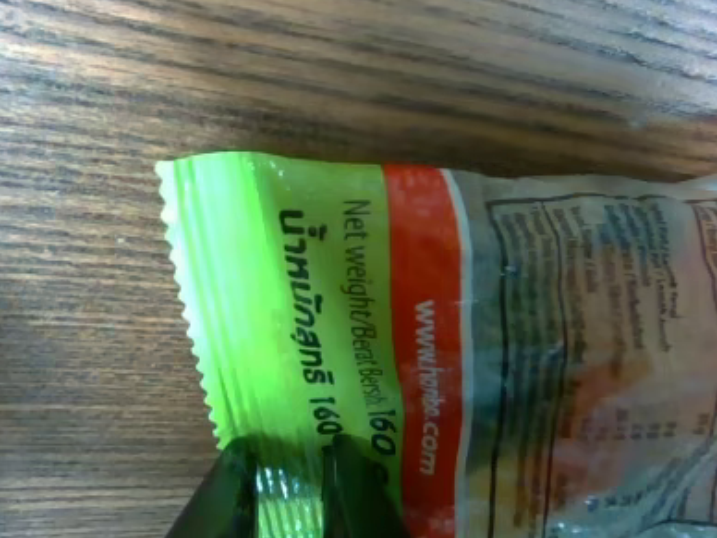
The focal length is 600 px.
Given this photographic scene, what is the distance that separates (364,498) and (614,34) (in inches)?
2.85

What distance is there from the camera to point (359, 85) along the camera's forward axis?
79 mm

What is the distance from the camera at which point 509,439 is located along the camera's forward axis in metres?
0.092

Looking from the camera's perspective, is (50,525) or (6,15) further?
(50,525)

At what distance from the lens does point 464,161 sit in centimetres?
8.9

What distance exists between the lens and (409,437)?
0.296 ft

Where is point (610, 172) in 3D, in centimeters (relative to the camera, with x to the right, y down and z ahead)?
(3.9, -1.5, 9.8)

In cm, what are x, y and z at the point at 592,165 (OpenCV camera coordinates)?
(3.6, -1.6, 9.7)

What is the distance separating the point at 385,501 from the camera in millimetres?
74

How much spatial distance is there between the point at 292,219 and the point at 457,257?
2.3cm

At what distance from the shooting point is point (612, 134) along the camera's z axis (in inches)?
3.77

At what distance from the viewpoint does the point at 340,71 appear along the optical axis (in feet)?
0.253

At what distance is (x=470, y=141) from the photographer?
0.287 feet

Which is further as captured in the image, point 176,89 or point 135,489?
point 135,489

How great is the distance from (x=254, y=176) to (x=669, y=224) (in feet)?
0.210

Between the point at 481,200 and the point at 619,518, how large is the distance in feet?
0.188

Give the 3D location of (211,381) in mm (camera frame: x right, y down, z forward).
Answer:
(-22, 17, 87)

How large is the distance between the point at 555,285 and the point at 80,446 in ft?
0.239

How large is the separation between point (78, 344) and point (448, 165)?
5.8 cm

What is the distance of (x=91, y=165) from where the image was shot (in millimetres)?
71
